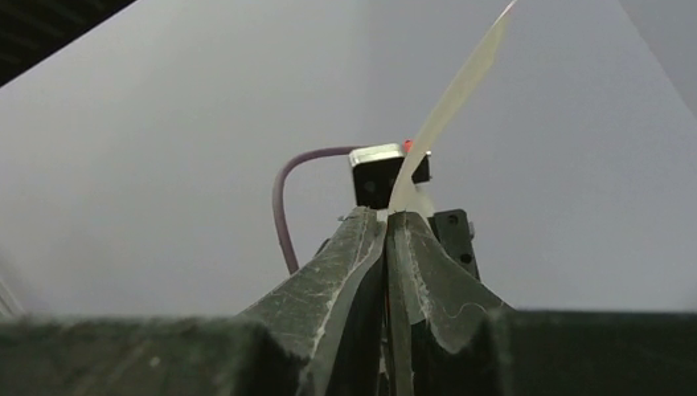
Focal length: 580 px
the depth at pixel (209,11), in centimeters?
83.9 cm or so.
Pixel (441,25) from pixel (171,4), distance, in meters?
Roughly 0.400 m.
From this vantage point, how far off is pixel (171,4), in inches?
Roughly 32.9 in from the viewpoint.
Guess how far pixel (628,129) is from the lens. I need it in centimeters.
Looks like 89.2 cm.
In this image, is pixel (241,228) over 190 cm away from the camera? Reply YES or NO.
NO
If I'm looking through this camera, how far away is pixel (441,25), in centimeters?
85.8 cm from the camera.
